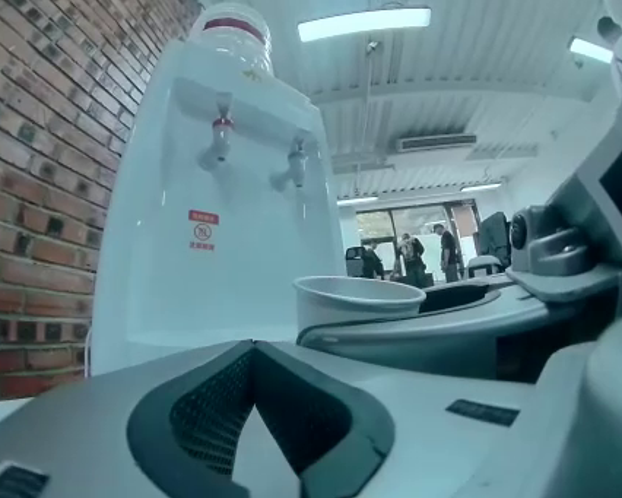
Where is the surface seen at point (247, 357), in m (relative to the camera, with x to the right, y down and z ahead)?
(-0.028, 0.052, 0.097)

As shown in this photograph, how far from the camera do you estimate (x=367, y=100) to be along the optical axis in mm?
2356

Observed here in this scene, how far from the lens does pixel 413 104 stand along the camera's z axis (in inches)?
104.62

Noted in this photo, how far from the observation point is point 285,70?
1993mm

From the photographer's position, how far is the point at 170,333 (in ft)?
0.527

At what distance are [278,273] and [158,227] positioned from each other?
14.5 centimetres

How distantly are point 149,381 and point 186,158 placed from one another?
223 mm

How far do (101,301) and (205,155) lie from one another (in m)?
0.189

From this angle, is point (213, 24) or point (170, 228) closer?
point (170, 228)

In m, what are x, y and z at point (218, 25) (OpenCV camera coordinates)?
(-0.177, -0.497, 0.315)

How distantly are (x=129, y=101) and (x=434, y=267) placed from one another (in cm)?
507.3

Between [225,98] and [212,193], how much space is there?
0.344ft

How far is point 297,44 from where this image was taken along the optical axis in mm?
1700

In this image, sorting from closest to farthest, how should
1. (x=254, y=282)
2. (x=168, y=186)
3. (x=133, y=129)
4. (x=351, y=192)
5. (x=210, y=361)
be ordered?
1. (x=210, y=361)
2. (x=133, y=129)
3. (x=168, y=186)
4. (x=254, y=282)
5. (x=351, y=192)

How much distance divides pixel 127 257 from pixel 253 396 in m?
0.133

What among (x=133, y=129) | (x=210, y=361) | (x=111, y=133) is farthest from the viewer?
(x=111, y=133)

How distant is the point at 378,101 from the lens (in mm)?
2585

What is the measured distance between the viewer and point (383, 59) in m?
1.977

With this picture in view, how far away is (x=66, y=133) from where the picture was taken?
0.276m

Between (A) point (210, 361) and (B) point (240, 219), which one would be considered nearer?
(A) point (210, 361)

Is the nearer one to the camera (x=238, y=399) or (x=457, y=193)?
(x=238, y=399)

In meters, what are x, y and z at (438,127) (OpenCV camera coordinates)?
(2.152, -1.868, 3.162)

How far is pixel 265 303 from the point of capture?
0.243 metres
